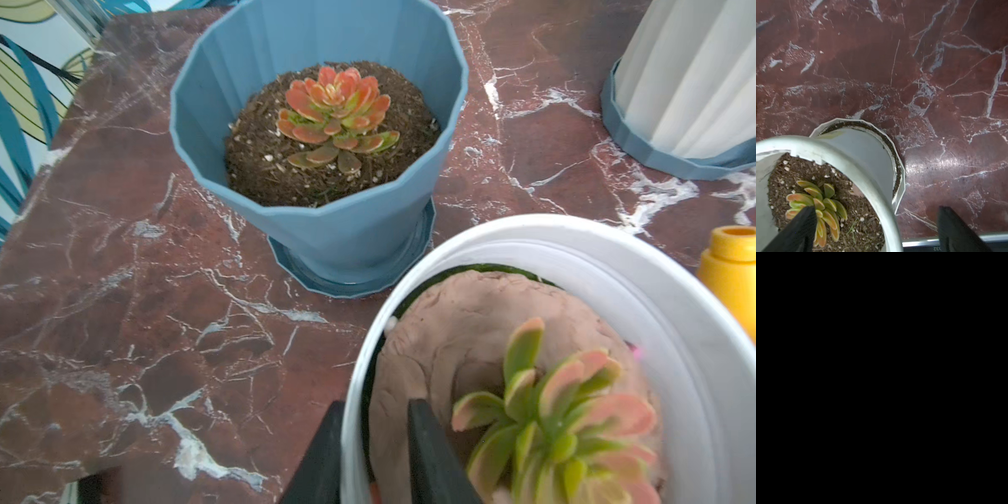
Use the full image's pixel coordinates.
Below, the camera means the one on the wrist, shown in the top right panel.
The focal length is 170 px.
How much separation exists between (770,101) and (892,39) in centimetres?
22.2

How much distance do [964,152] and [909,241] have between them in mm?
158

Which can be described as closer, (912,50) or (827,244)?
(827,244)

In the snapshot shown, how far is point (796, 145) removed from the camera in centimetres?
12.1

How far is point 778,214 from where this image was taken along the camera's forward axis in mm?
191

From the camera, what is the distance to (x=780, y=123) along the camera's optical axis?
28.1 cm

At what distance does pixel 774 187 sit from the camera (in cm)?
18.5

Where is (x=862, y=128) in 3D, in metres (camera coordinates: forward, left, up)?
(0.259, 0.030, -0.003)

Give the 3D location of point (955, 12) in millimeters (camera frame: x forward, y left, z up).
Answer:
(216, -94, 136)

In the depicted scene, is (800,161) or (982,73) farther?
(982,73)

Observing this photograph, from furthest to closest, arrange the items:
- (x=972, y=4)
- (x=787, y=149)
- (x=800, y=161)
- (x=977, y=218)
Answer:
(x=977, y=218) → (x=972, y=4) → (x=800, y=161) → (x=787, y=149)

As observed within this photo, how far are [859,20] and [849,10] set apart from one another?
2.0 centimetres

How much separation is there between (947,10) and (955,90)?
97 mm

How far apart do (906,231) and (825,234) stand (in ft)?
0.513

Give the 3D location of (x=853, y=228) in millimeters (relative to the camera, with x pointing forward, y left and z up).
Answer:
(173, 29, -95)

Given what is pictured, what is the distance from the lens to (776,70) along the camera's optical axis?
0.267 metres

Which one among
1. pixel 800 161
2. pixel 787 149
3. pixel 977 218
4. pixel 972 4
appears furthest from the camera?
pixel 977 218

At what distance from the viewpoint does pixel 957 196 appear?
0.253 m

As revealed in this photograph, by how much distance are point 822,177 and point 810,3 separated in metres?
0.235

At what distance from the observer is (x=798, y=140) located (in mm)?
122

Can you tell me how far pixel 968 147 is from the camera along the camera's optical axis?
24.0cm

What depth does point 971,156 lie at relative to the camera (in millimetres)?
242

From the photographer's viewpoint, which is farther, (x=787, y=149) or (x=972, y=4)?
(x=972, y=4)
